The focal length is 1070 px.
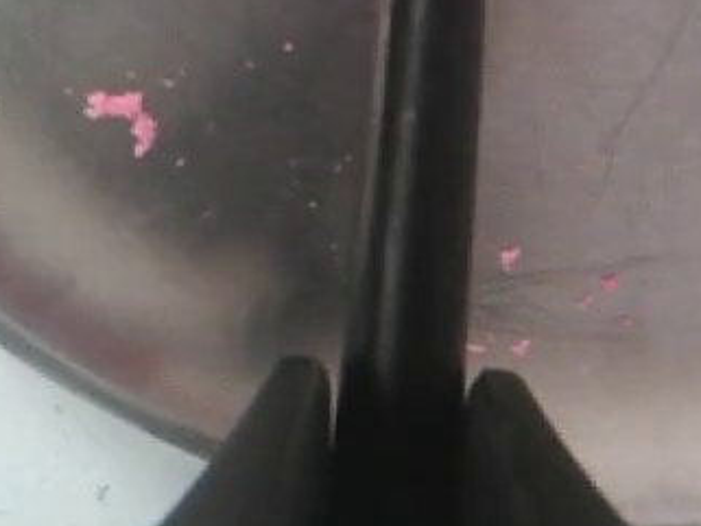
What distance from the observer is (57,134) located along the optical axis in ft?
0.426

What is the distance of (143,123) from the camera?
13.0 cm

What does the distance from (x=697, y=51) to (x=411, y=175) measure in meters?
0.044

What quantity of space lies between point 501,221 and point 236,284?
0.112ft

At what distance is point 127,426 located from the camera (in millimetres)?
148

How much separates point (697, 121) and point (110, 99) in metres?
0.072

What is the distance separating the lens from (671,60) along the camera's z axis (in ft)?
0.432

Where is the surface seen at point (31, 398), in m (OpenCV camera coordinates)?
(-0.042, 0.018, 0.147)

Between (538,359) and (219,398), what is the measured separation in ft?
0.133

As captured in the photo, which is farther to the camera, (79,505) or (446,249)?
(79,505)

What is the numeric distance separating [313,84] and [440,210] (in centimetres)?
2.7

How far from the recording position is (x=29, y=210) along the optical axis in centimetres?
13.0

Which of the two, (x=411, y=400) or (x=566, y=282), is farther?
(x=566, y=282)

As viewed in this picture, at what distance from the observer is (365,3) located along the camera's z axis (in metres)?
0.127

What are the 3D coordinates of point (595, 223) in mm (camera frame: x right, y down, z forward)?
(31, -5, 135)

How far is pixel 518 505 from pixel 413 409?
2.1 cm

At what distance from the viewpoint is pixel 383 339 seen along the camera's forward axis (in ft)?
0.367

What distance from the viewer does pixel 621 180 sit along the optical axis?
0.134 meters

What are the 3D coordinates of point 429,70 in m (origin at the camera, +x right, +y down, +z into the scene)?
(0.009, -0.021, 0.115)

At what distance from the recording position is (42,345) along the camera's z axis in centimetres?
13.3
